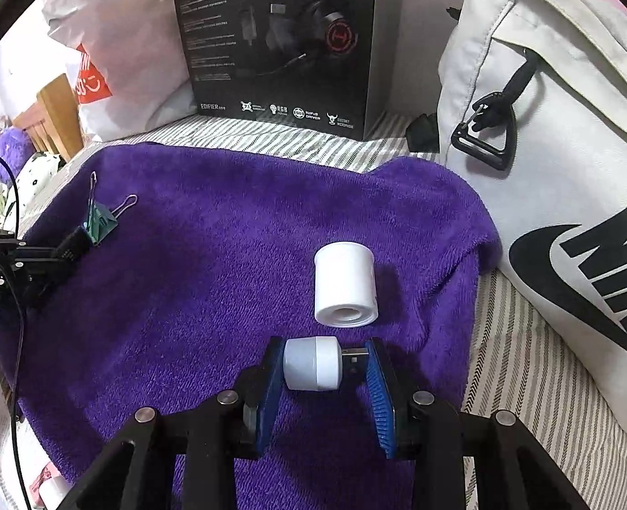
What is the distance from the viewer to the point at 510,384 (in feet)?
0.362

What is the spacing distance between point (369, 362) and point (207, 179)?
15.8 cm

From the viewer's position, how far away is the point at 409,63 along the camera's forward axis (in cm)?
23.3

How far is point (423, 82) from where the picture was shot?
0.791ft

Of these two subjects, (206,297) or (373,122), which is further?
(373,122)

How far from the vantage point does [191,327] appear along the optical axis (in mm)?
134

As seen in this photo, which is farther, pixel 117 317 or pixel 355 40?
pixel 355 40

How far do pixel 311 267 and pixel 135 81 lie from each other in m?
0.298

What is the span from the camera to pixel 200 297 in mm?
145

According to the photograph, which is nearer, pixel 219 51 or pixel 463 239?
pixel 463 239

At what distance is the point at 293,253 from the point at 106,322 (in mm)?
129

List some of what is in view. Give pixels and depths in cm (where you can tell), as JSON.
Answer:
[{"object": "grey Nike bag", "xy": [569, 183]}, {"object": "white USB plug adapter", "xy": [314, 363], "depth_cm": 10.1}, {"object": "white cylinder", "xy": [345, 285], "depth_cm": 11.5}]

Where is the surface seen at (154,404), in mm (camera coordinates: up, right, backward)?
(-73, -82, -109)

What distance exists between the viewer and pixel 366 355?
0.353 feet

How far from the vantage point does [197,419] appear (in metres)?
0.062

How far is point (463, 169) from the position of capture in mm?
135

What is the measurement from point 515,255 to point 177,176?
0.759 feet

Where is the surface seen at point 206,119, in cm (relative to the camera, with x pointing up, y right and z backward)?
(16.5, -13.0, -29.3)
